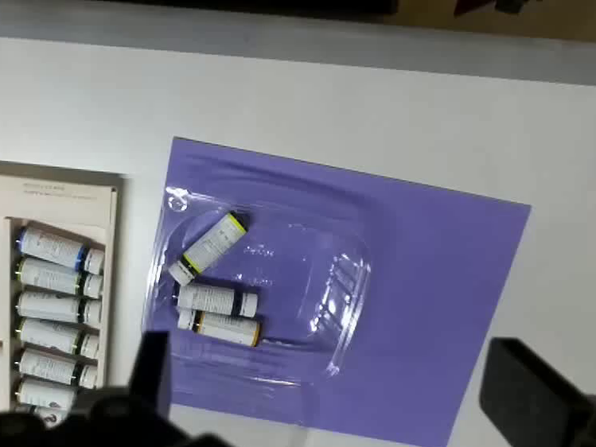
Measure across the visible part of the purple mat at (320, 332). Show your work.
Real size ≈ 25.9 cm
Opposite edges: (303, 424), (351, 171)
Size in the image = sqrt((351 - 303)^2 + (424 - 171)^2) = 258 px
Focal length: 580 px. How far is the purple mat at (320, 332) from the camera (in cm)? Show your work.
Depth = focal length * real size / size in the image = 580 * 25.9 / 258 = 58.2 cm
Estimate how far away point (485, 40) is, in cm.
49.4
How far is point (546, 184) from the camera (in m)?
0.529
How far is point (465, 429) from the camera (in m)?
0.608
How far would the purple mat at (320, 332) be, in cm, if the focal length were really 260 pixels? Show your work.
Depth = focal length * real size / size in the image = 260 * 25.9 / 258 = 26.1 cm
